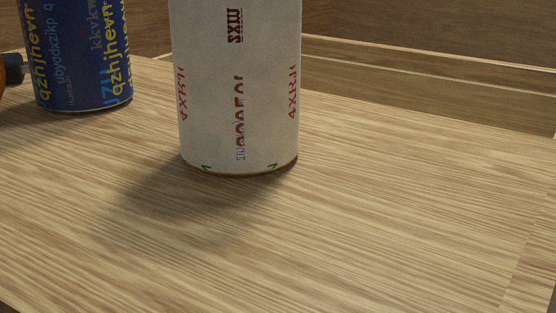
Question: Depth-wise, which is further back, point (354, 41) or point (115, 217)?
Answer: point (354, 41)

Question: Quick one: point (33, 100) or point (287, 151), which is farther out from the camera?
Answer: point (33, 100)

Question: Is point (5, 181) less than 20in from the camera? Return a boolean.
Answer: true

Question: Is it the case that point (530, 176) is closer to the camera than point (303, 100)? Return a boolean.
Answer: true

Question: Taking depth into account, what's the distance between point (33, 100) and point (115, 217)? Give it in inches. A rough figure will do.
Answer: ~7in

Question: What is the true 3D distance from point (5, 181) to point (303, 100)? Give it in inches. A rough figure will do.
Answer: ~8in

